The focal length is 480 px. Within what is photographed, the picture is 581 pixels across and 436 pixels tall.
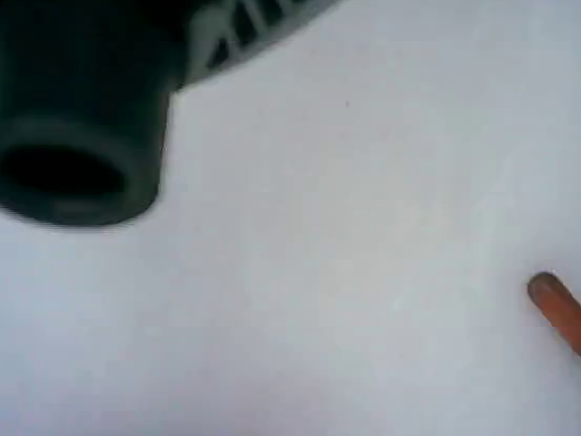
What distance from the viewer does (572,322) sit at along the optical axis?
0.716 ft

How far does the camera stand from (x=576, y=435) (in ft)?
0.72

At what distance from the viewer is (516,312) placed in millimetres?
237

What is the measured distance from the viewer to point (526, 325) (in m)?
0.23

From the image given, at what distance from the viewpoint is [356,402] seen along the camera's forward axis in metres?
0.24

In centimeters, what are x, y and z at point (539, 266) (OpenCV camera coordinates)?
(12.5, 2.4, 23.9)

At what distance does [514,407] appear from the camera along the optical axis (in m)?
0.23

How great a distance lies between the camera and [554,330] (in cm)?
23.2

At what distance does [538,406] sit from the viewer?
0.23m
